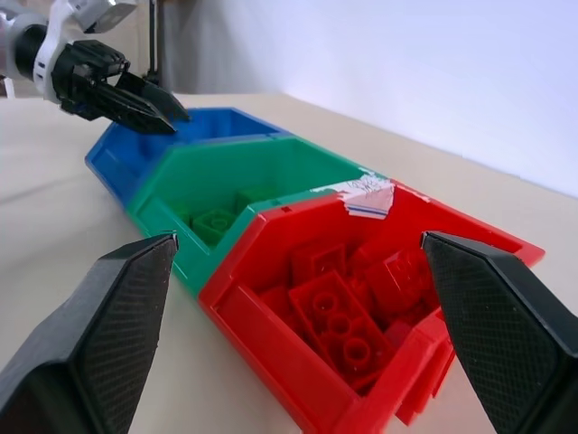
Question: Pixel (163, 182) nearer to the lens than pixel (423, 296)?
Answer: nope

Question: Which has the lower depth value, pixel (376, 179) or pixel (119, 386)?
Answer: pixel (119, 386)

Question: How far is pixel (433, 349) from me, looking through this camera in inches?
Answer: 5.6

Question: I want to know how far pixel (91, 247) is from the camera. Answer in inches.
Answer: 11.4

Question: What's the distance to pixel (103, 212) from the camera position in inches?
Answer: 13.3

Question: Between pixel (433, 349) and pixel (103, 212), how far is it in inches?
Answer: 12.1

